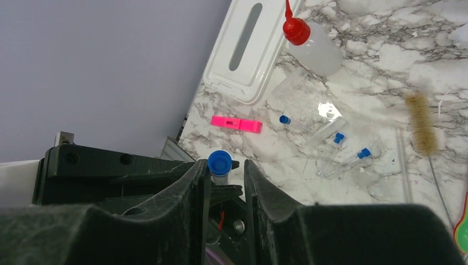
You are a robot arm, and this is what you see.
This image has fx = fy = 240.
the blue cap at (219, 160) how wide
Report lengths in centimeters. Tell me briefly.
About 1.3 cm across.
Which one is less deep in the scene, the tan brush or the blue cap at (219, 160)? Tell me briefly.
Closer: the blue cap
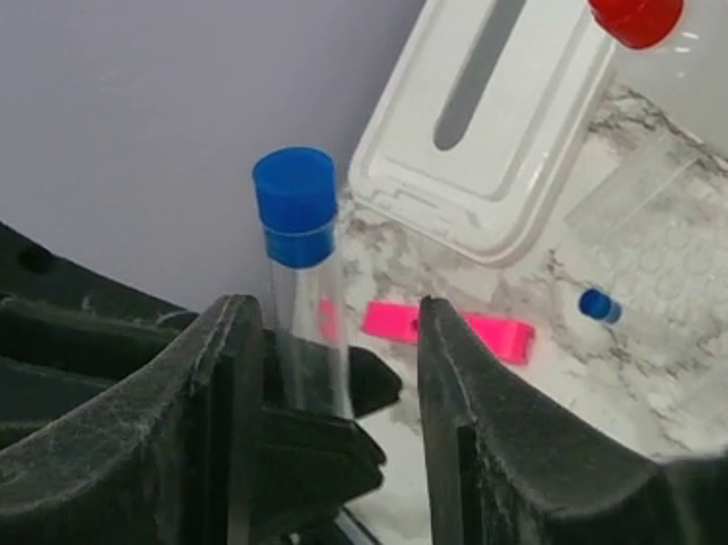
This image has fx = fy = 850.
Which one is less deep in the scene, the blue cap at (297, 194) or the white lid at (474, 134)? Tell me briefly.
Closer: the blue cap
